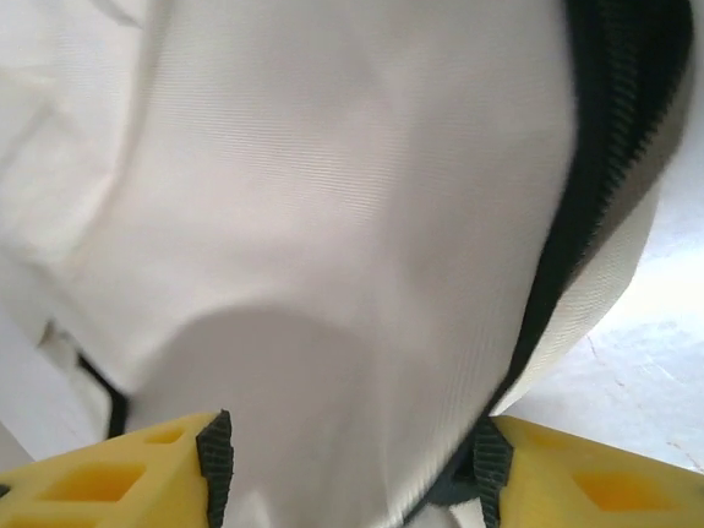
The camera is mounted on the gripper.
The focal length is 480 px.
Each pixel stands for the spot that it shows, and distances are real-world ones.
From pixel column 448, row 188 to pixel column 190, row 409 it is 0.16 m.
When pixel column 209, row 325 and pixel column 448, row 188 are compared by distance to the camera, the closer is pixel column 448, row 188.
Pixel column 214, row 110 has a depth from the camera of 0.15 m.
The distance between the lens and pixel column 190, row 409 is 0.22 m.
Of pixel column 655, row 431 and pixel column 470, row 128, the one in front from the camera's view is pixel column 470, row 128.
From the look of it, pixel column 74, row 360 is 0.28 m from the camera.
